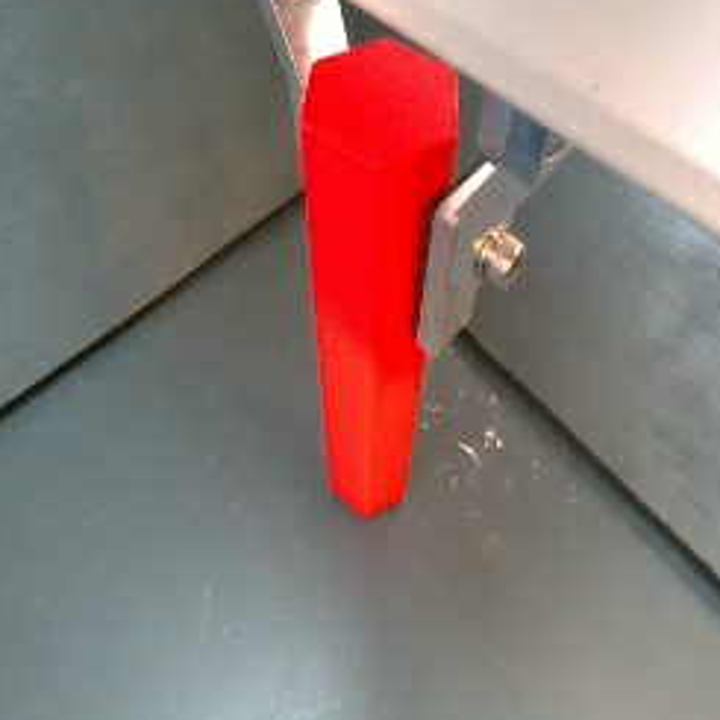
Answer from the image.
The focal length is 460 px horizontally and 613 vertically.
Say which is nearer to the lens: the spot at pixel 686,295 or the spot at pixel 368,459.
Comparing how far the spot at pixel 686,295 and the spot at pixel 368,459 are from the camera, the nearer is the spot at pixel 368,459.
Kindly provide the distance between the spot at pixel 542,709 and the spot at pixel 433,571. (Unit: centimetres) Round it.
The estimated distance from the spot at pixel 433,571 to the spot at pixel 542,709 is 6 cm.
Report the depth value at the spot at pixel 542,709. (Unit: centimetres) Round it.
In camera coordinates, the spot at pixel 542,709 has a depth of 19 cm.
How far does the camera sit from the spot at pixel 201,483 in centimetres? Round it.
Relative to the camera, the spot at pixel 201,483 sits at a depth of 23 cm.
I want to know how far the spot at pixel 427,286 is from the camera. (Unit: centimetres) Round it.
Relative to the camera, the spot at pixel 427,286 sits at a depth of 14 cm.
What depth would a depth sensor at the camera report for the spot at pixel 433,571 in centimetres? Round it.
The depth of the spot at pixel 433,571 is 21 cm.
Estimate the distance between the camera and the spot at pixel 48,415. (Unit: centimetres) Round it.
The spot at pixel 48,415 lies at roughly 24 cm from the camera.
What's the distance between the spot at pixel 427,286 and the spot at pixel 368,459 in centimetres? Round it.
As the crow flies, the spot at pixel 427,286 to the spot at pixel 368,459 is 7 cm.
